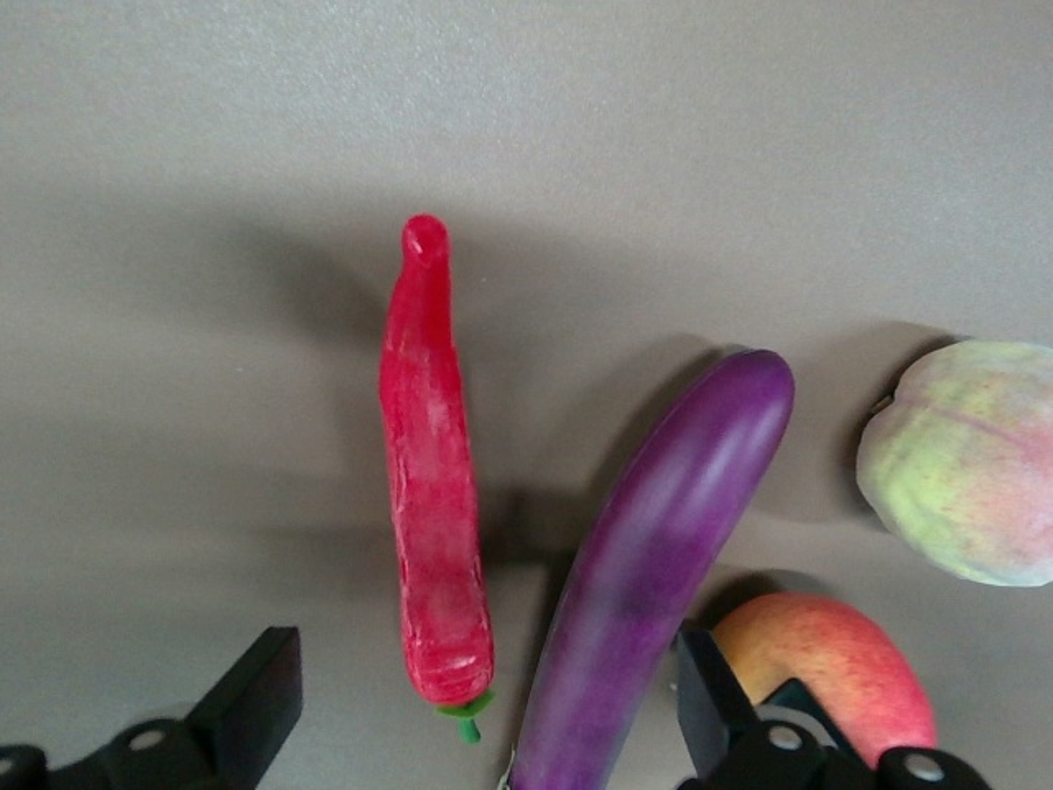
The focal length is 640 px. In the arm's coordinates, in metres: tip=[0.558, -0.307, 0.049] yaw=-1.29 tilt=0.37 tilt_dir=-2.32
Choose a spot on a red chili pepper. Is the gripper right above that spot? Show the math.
Red chili pepper: at (436, 496)
Spot straight below the gripper: (473, 554)
Gap right in the picture: about -0.010 m
Gap up in the picture: about 0.024 m
Picture right, in the arm's axes = (cos(yaw), sin(yaw)) = (cos(-1.29), sin(-1.29)) = (0.277, -0.961)
Picture up, in the arm's axes = (-sin(yaw), cos(yaw)) = (0.961, 0.277)
Move = gap right * picture right + gap up * picture up = -0.010 * (0.277, -0.961) + 0.024 * (0.961, 0.277) = (0.020, 0.016) m
Goal = tip + move = (0.558, -0.307) + (0.020, 0.016) = (0.578, -0.291) m
Length of the move = sqrt(0.020^2 + 0.016^2) = 0.026 m
Lined up (within 0.02 m)? 0.026 >= 0.02, so no
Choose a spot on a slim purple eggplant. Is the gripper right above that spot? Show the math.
Slim purple eggplant: at (658, 576)
Spot straight below the gripper: (473, 554)
Gap right in the picture: about 0.053 m
Gap up in the picture: about -0.001 m
Picture right, in the arm's axes = (cos(yaw), sin(yaw)) = (cos(-1.29), sin(-1.29)) = (0.277, -0.961)
Picture up, in the arm's axes = (-sin(yaw), cos(yaw)) = (0.961, 0.277)
Move = gap right * picture right + gap up * picture up = 0.053 * (0.277, -0.961) + (-0.001) * (0.961, 0.277) = (0.014, -0.051) m
Goal = tip + move = (0.558, -0.307) + (0.014, -0.051) = (0.572, -0.358) m
Length of the move = sqrt(0.014^2 + (-0.051)^2) = 0.053 m
Lined up (within 0.02 m)? 0.053 >= 0.02, so no
